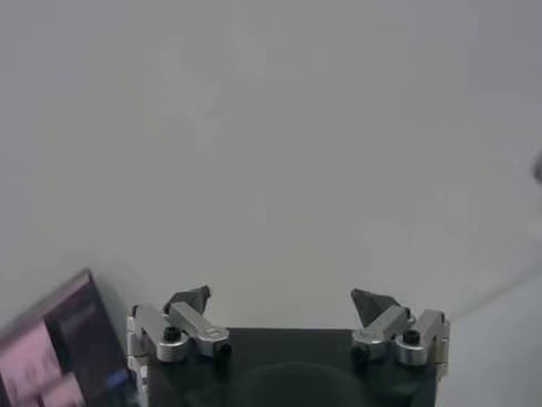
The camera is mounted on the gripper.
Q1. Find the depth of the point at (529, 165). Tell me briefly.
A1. Approximately 0.599 m.

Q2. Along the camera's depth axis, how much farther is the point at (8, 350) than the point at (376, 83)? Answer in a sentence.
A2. I'd say 0.159 m.

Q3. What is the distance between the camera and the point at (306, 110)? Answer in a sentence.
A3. It's roughly 0.667 m from the lens.

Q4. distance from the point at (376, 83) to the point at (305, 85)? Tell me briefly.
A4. Best guess: 0.127 m.

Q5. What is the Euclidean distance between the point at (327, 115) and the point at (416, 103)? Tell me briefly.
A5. About 0.154 m apart.

